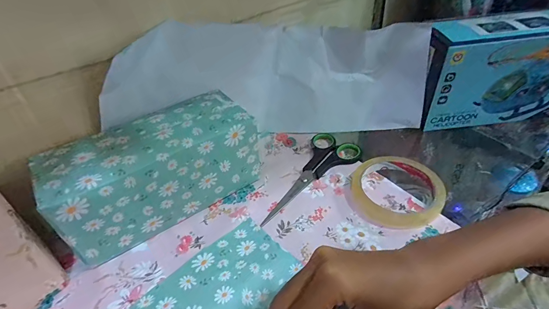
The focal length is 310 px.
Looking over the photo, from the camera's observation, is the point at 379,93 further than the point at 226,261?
Yes

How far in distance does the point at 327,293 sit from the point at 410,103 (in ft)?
0.94

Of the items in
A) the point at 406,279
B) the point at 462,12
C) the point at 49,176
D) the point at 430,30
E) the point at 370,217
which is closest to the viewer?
the point at 406,279

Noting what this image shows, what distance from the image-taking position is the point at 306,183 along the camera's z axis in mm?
350

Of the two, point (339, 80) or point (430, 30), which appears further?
point (339, 80)

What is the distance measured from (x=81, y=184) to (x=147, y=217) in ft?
0.21

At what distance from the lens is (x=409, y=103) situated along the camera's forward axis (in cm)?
39.7

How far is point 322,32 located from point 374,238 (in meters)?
0.25

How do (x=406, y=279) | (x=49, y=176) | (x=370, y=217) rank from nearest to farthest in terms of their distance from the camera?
(x=406, y=279) < (x=49, y=176) < (x=370, y=217)

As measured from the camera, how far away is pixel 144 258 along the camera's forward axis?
288 mm

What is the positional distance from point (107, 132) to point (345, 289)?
0.25 meters

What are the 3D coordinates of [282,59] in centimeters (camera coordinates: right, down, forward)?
(1.0, -12.1, 39.4)

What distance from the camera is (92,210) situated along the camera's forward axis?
0.25 meters

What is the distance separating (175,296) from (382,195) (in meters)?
0.22

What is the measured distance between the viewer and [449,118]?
400 mm

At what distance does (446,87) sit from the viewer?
367 millimetres

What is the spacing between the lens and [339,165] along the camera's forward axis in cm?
36.8

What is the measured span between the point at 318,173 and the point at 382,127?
132 mm

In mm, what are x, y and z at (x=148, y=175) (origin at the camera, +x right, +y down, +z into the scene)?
(-108, 18, 263)

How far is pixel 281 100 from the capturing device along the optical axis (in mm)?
416

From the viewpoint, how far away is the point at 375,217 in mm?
308

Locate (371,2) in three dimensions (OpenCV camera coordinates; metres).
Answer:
(0.139, -0.217, 0.442)

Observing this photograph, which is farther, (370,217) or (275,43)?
(275,43)
